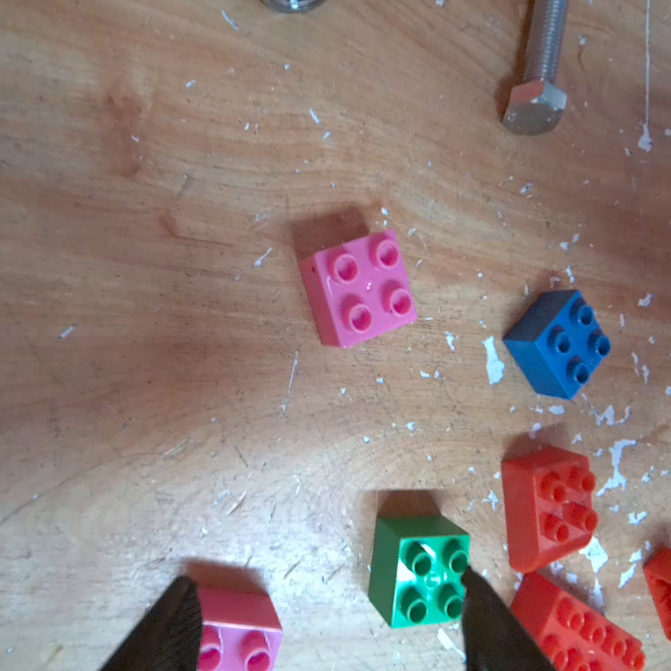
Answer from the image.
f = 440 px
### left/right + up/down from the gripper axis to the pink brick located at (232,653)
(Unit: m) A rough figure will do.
0.03 metres to the left / 0.06 metres down

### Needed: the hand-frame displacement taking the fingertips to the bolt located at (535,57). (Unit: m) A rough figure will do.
0.09 metres to the right / 0.11 metres up / 0.15 metres forward

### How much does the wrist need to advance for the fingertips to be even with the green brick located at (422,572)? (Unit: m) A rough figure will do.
~0.05 metres

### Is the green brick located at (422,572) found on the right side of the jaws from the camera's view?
yep

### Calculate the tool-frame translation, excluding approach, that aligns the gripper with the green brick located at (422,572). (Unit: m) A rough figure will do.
0.04 metres to the right / 0.05 metres down

